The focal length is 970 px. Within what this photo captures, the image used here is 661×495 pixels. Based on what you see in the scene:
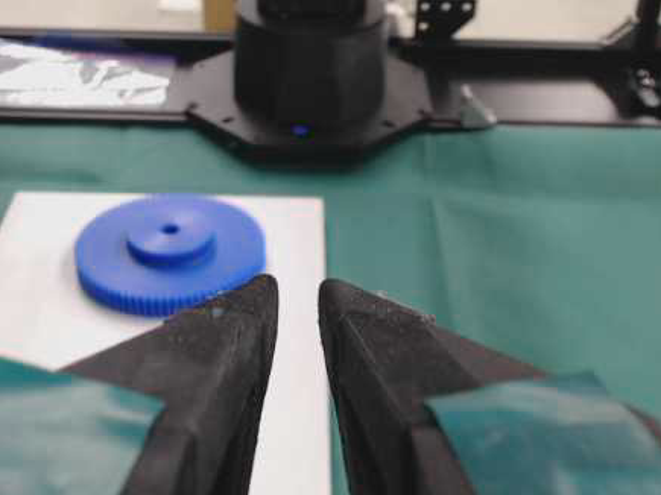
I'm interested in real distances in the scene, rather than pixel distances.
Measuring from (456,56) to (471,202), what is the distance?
24.1 cm

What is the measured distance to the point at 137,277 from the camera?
1.902ft

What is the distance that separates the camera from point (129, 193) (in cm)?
70.1

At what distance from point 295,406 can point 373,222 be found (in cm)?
19.8

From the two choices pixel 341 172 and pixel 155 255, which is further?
pixel 341 172

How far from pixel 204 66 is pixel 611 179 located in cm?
34.9

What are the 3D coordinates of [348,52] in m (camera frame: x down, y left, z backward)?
(-0.143, -0.013, -0.710)

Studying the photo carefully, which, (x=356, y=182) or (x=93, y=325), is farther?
(x=356, y=182)

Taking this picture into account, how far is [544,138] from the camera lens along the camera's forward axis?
0.773 meters

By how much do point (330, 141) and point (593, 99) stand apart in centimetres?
26.1

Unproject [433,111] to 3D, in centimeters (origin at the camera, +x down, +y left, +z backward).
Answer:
(-11.3, -8.6, -81.1)

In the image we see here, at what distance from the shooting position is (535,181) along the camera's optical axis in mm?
741

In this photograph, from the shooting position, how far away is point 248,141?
722mm

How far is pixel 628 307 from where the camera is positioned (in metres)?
0.613

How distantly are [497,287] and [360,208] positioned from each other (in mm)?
127

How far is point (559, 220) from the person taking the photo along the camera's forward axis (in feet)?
2.307

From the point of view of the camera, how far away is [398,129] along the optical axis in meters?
0.750

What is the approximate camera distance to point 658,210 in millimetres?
726

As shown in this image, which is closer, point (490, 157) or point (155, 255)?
point (155, 255)

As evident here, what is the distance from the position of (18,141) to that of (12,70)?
0.387 ft

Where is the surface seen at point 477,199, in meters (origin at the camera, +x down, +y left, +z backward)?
(-0.035, -0.109, -0.724)
